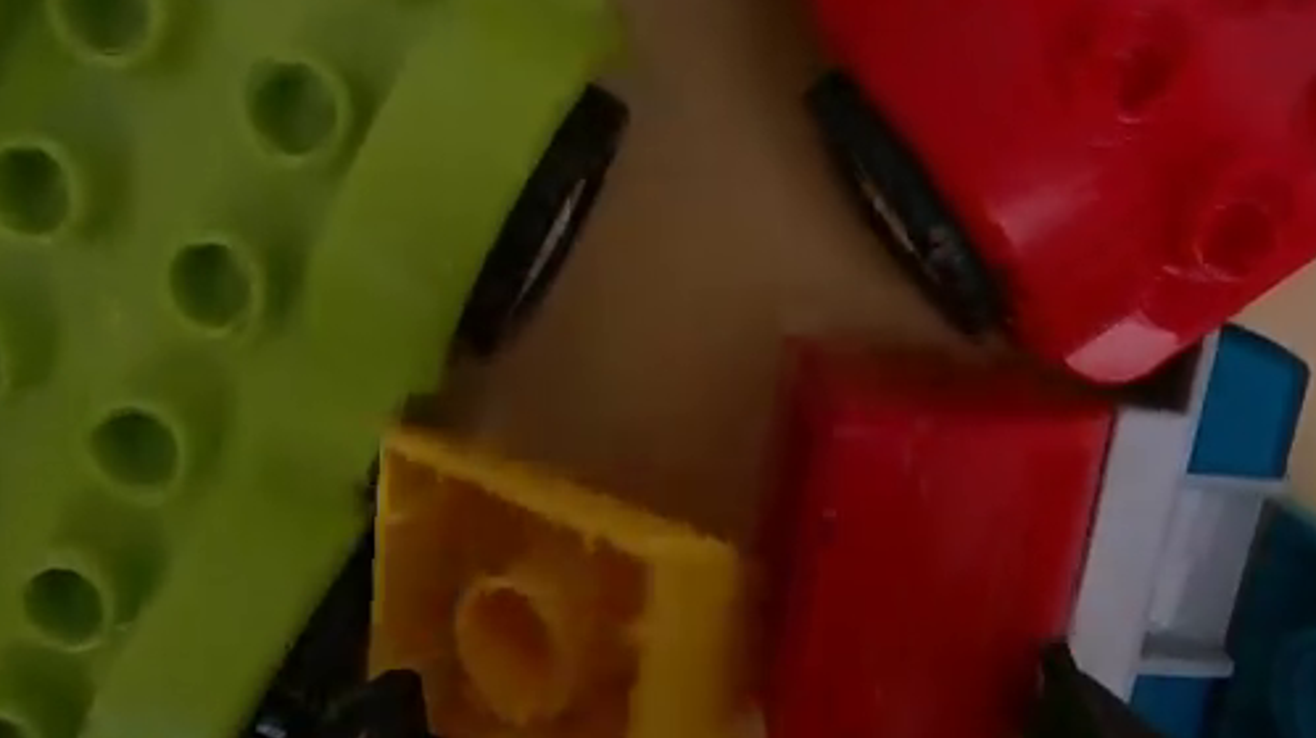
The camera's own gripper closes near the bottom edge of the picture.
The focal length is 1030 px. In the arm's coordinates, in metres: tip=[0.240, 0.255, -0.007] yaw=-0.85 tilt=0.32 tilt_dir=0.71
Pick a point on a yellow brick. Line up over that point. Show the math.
Yellow brick: pixel (518, 639)
Spot straight below the gripper: (724, 731)
Gap right in the picture ≈ -0.018 m
Gap up in the picture ≈ 0.010 m
Picture right, in the arm's axes = (cos(yaw), sin(yaw)) = (cos(-0.85), sin(-0.85)) = (0.660, -0.751)
Picture up, in the arm's axes = (-sin(yaw), cos(yaw)) = (0.751, 0.660)
Move = gap right · picture right + gap up · picture up = -0.018 · (0.660, -0.751) + 0.010 · (0.751, 0.660) = (-0.004, 0.020) m
Target = tip + move = (0.240, 0.255) + (-0.004, 0.020) = (0.236, 0.275) m
Distance to move = √((-0.004)² + 0.020²) = 0.02040 m
Lined up to begin with (within 0.02 m)? 0.02040 ≥ 0.02, so no
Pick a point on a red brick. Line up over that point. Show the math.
Red brick: pixel (934, 560)
Spot straight below the gripper: (724, 731)
Gap right in the picture ≈ 0.018 m
Gap up in the picture ≈ 0.017 m
Picture right, in the arm's axes = (cos(yaw), sin(yaw)) = (cos(-0.85), sin(-0.85)) = (0.660, -0.751)
Picture up, in the arm's axes = (-sin(yaw), cos(yaw)) = (0.751, 0.660)
Move = gap right · picture right + gap up · picture up = 0.018 · (0.660, -0.751) + 0.017 · (0.751, 0.660) = (0.025, -0.002) m
Target = tip + move = (0.240, 0.255) + (0.025, -0.002) = (0.265, 0.253) m
Distance to move = √(0.025² + (-0.002)²) = 0.025 m
Lined up to begin with (within 0.02 m)? 0.025 ≥ 0.02, so no
